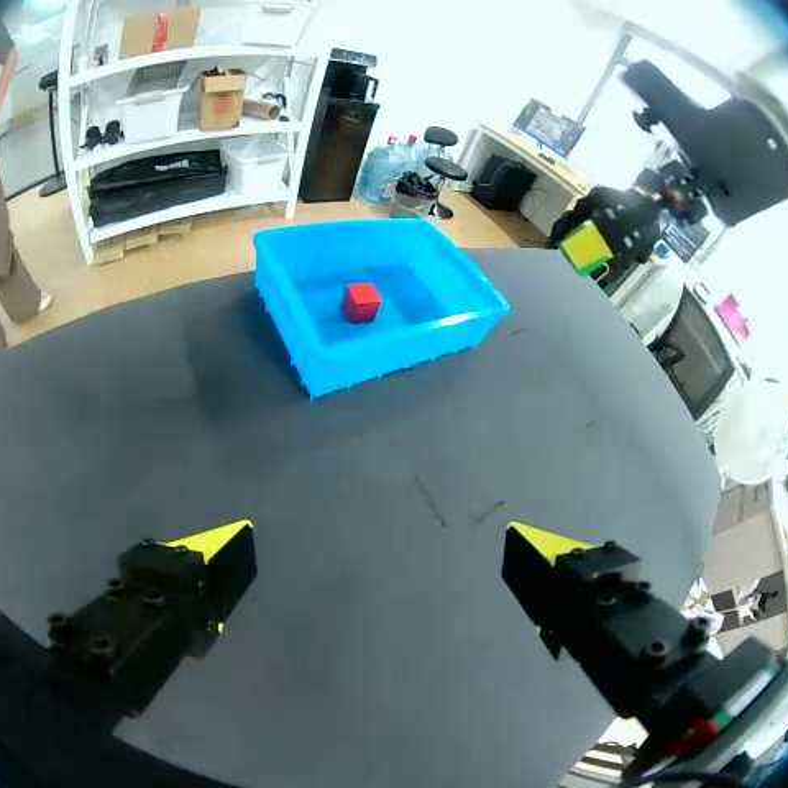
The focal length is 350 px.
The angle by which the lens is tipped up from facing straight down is 38 deg.
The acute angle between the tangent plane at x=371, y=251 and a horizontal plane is 85 deg.
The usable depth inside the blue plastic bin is 6.8 centimetres.
